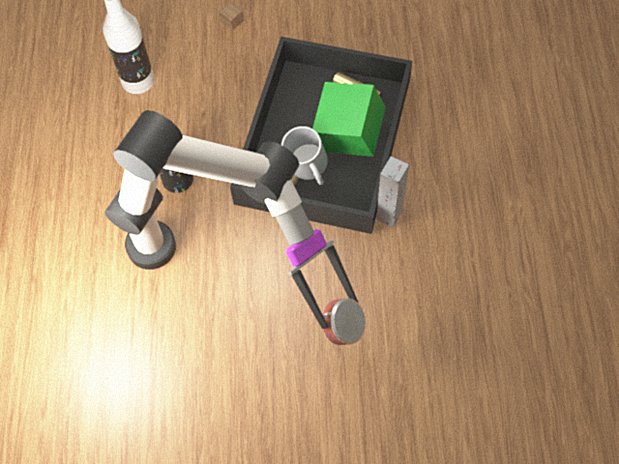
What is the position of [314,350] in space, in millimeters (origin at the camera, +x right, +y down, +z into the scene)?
(10, 231, 1752)

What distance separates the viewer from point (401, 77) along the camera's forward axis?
201.5 cm

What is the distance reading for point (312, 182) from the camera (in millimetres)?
1919

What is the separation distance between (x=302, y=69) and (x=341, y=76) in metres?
0.10

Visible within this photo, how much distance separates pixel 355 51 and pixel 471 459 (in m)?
0.91

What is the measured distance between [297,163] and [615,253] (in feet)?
2.32

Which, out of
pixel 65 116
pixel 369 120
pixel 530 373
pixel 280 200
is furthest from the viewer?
pixel 65 116

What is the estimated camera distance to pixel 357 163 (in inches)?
76.27

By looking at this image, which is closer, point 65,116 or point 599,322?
point 599,322

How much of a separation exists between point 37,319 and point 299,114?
71.1cm

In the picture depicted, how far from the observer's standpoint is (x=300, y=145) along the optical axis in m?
1.91

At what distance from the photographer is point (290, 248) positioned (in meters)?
1.59

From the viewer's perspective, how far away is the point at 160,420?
1.70 m

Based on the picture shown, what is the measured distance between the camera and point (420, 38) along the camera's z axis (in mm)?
2090

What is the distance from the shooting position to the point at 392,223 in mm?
1855

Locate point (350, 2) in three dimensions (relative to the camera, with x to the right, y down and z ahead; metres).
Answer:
(0.098, -0.549, 2.144)

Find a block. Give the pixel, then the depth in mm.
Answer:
(231, 15), 2085 mm

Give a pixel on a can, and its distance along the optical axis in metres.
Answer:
(344,321), 1.634 metres

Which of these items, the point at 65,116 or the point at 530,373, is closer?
the point at 530,373
